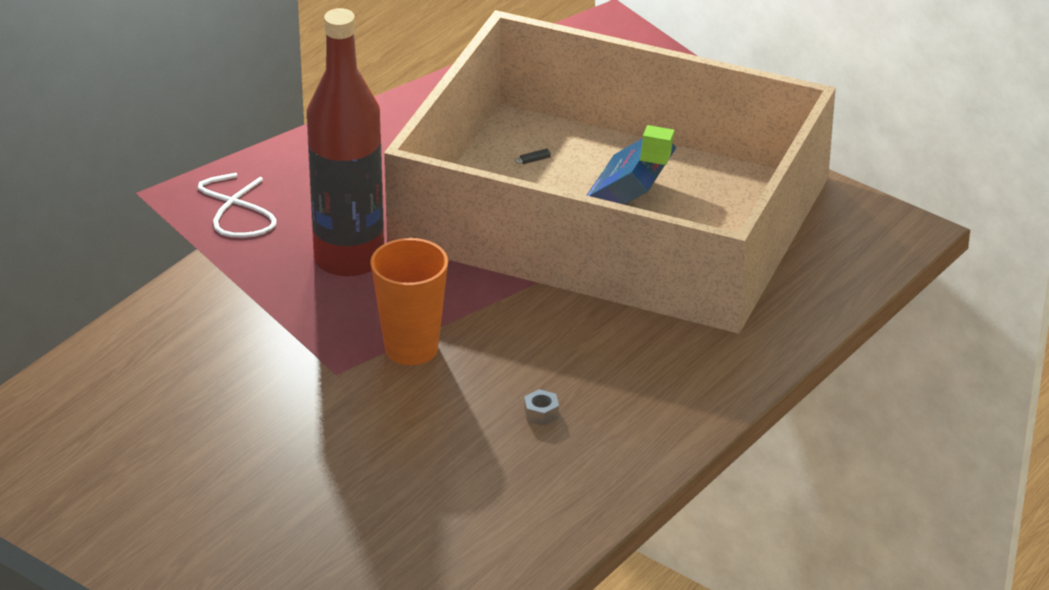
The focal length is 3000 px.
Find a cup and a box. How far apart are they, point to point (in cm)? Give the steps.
Cup: at (410, 297), depth ≈ 299.5 cm
Box: at (626, 176), depth ≈ 320.9 cm
Offset in the image plane ≈ 25.8 cm
Depth offset = 320.9 − 299.5 = 21.4 cm
Total distance = √(offset in the image plane² + depth offset²) = √(25.8² + 21.4²) = 33.5 cm
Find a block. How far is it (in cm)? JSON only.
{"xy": [656, 145], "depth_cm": 320.5}
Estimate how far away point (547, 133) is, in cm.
338.4
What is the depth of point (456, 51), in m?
5.204
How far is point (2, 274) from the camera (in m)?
3.528
